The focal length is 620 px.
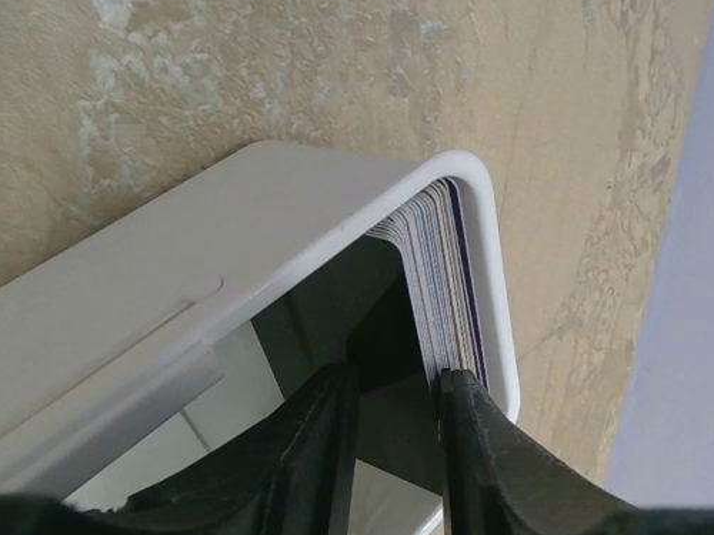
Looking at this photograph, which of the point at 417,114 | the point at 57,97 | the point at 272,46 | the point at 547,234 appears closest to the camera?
the point at 57,97

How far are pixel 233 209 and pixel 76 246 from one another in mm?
37

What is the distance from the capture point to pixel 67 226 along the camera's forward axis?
13.5cm

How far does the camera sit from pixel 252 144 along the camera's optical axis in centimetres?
15.4

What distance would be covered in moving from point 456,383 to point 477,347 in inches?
0.64

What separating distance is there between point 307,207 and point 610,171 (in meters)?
0.227

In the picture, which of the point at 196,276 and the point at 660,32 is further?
the point at 660,32

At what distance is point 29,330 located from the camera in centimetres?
11.2

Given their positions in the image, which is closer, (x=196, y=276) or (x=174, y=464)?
(x=196, y=276)

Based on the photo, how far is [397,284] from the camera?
0.126 metres

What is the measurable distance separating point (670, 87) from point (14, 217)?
1.010 ft

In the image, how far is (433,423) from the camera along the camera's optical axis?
0.141m

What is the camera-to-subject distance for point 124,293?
111mm

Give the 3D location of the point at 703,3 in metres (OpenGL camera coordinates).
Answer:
(0.182, 0.140, -0.304)

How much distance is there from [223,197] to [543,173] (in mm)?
163

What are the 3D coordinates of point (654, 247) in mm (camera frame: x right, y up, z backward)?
(187, 13, -367)

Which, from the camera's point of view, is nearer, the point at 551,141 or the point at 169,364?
the point at 169,364

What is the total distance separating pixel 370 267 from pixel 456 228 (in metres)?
0.020

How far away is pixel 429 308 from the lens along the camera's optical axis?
130mm

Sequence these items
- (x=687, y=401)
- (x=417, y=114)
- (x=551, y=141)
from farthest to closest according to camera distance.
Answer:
(x=687, y=401), (x=551, y=141), (x=417, y=114)

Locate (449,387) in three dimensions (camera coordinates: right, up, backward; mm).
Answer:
(19, -25, -125)

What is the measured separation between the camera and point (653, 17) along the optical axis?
0.274 meters

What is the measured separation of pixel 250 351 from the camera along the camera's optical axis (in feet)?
0.553
